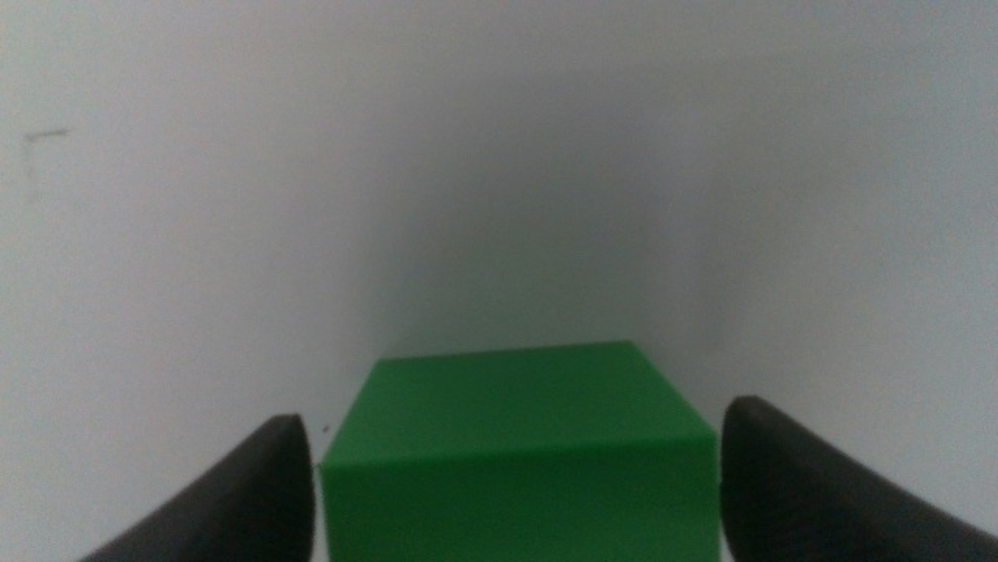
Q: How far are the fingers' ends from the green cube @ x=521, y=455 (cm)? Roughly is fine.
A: 2 cm.
